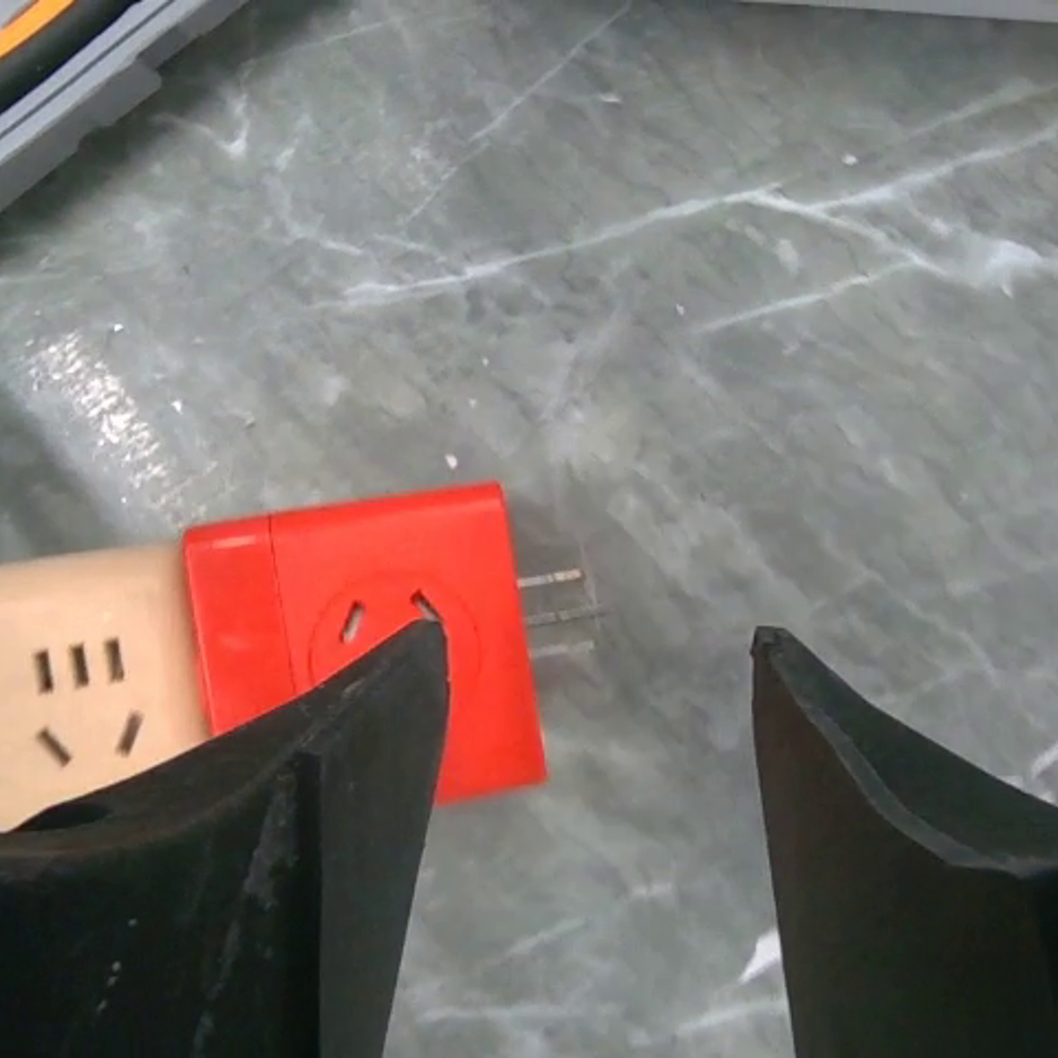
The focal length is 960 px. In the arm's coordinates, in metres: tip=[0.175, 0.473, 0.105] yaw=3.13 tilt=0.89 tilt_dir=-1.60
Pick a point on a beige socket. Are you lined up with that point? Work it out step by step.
Beige socket: pixel (34, 651)
Spot straight below the gripper: (606, 608)
Error right in the picture ≈ -0.105 m
Error up in the picture ≈ -0.004 m
Picture right, in the arm's axes = (cos(yaw), sin(yaw)) = (cos(3.13), sin(3.13)) = (-1.000, 0.012)
Picture up, in the arm's axes = (-sin(yaw), cos(yaw)) = (-0.012, -1.000)
Move = error right × picture right + error up × picture up = -0.105 × (-1.000, 0.012) + (-0.004) × (-0.012, -1.000) = (0.105, 0.003) m
New position = tip + move = (0.175, 0.473) + (0.105, 0.003) = (0.280, 0.476) m
Distance to move = √(0.105² + 0.003²) = 0.105 m
Lined up (within 0.02 m)? 0.105 ≥ 0.02, so no
